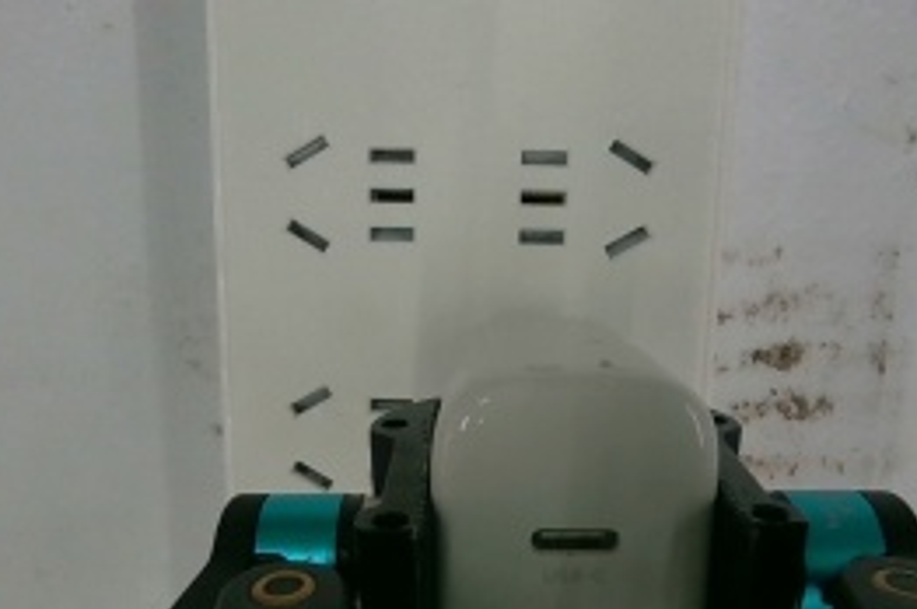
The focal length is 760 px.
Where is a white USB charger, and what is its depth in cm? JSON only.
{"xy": [575, 593], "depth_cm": 8.3}
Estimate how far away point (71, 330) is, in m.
0.161
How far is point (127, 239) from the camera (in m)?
0.157
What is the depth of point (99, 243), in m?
0.157
